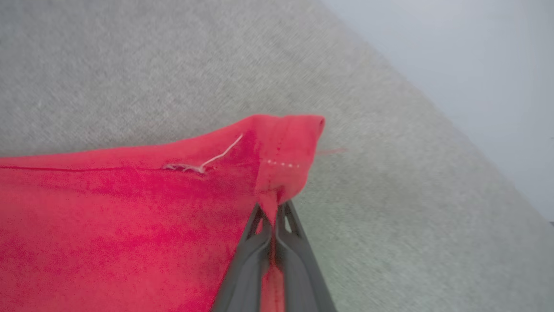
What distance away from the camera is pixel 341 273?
0.16m

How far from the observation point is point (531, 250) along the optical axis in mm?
201

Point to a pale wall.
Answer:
(464, 61)

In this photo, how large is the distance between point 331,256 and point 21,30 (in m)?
0.27

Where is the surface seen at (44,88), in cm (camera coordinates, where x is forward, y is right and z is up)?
(14.5, -15.3, 4.4)

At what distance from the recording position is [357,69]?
0.646ft

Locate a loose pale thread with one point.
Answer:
(220, 156)

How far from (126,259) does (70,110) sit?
4.04 inches

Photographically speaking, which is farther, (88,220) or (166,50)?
(166,50)

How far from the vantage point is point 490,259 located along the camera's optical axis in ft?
0.62

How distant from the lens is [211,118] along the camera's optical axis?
16.2cm

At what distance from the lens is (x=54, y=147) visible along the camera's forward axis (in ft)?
0.46

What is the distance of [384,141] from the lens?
188 mm

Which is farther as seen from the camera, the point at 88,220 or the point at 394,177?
the point at 394,177

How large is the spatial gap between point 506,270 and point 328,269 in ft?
0.52

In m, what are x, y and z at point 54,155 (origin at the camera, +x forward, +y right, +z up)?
(0.130, -0.130, 0.001)

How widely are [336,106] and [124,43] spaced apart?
16.0 cm

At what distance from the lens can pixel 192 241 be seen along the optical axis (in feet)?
0.44
